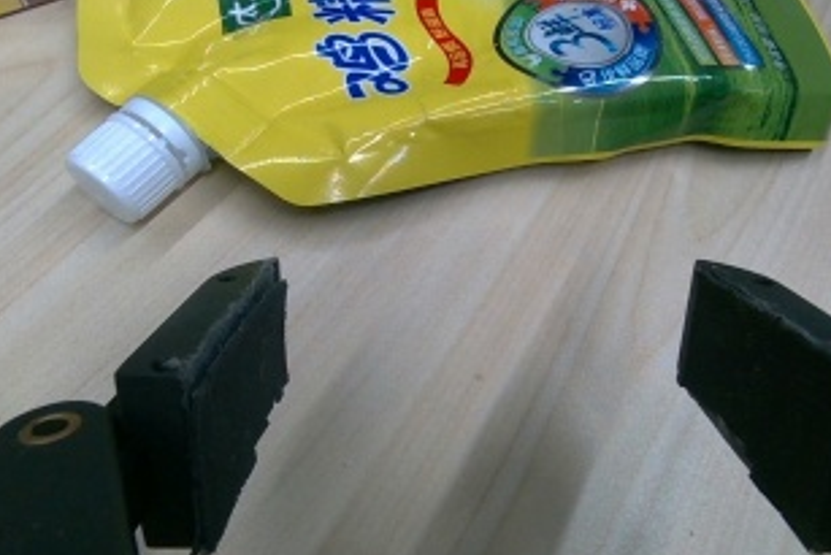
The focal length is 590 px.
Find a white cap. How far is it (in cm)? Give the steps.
Position in the image: (136, 161)
Opposite edges: (95, 195), (183, 122)
Apparent span = √((183 - 95)² + (195 - 122)²) = 114 px
Real span ≈ 2.5 cm
Depth = focal length · real span / apparent span = 590 · 2.5 / 114 = 12.9 cm
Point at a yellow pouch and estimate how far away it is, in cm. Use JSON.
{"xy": [456, 58], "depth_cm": 14.3}
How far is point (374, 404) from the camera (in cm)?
12.1
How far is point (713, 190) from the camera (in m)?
0.158
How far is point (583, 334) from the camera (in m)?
0.134
